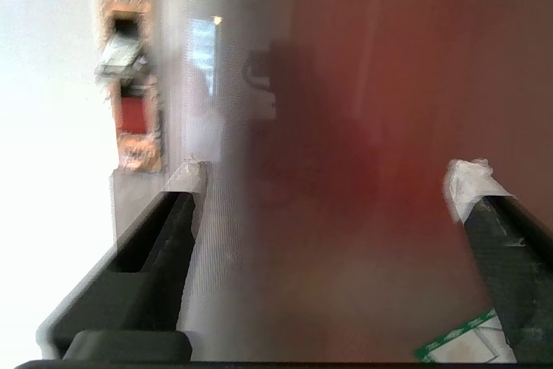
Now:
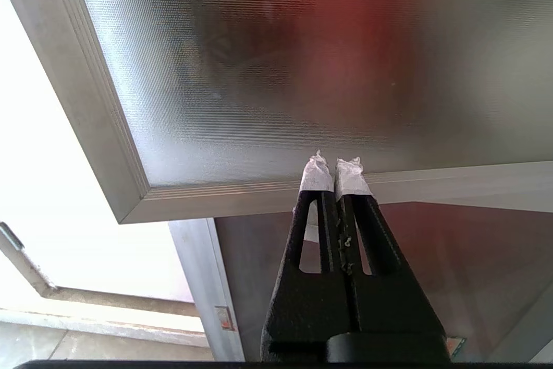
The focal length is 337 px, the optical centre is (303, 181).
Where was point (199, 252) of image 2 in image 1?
out of view
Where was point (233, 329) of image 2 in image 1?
out of view
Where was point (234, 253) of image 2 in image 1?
out of view
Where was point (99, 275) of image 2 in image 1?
out of view
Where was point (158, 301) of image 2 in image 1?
out of view
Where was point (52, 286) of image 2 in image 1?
out of view
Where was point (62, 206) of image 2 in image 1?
out of view
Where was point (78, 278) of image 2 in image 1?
out of view
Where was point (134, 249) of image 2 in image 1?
out of view
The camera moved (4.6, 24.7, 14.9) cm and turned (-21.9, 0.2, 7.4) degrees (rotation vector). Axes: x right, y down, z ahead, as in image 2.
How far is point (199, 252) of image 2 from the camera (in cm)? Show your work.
Match in image 1: out of view, so can't triangulate
Depth by eye ≈ 49.3 cm
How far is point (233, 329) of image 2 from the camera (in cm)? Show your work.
Match in image 1: out of view, so can't triangulate
Depth by eye ≈ 62.5 cm
